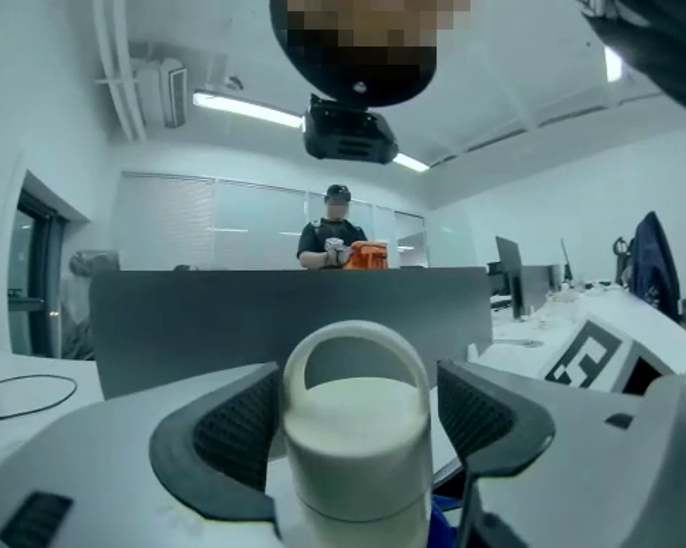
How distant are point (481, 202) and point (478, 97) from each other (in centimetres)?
177.4

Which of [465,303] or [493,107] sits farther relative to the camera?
[493,107]

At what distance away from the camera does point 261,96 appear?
2.25 meters

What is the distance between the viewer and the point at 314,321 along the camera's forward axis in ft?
0.91

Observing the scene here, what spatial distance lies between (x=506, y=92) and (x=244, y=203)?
3664mm

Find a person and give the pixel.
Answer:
(337,233)

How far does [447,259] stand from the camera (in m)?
3.83

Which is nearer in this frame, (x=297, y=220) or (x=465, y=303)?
(x=465, y=303)

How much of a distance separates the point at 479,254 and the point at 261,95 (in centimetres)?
422.2

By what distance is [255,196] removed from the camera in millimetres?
2444

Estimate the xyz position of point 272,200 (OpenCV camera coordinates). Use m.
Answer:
(-0.901, -0.921, 2.555)

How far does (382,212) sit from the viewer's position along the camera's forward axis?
3.47 m

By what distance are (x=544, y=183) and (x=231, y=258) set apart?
4.53 metres

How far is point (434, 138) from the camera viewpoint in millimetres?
3027

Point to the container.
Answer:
[355,468]

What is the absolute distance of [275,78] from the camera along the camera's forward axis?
78.48 inches

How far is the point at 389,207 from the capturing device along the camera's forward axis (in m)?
3.57

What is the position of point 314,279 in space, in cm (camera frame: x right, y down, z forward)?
(-3.7, 0.8, 28.1)

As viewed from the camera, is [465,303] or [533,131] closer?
[465,303]
